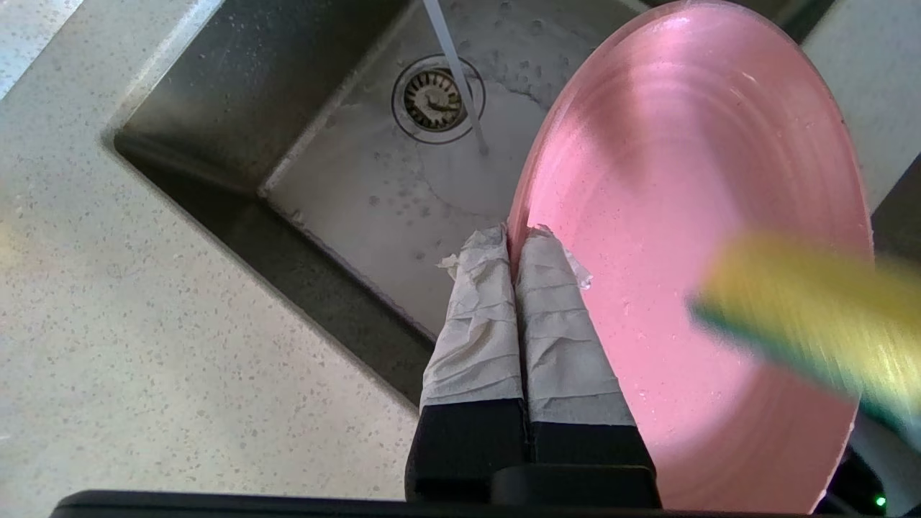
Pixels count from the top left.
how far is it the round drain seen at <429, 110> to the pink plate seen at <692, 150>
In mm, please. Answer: 481
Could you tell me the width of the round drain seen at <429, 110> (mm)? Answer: 127
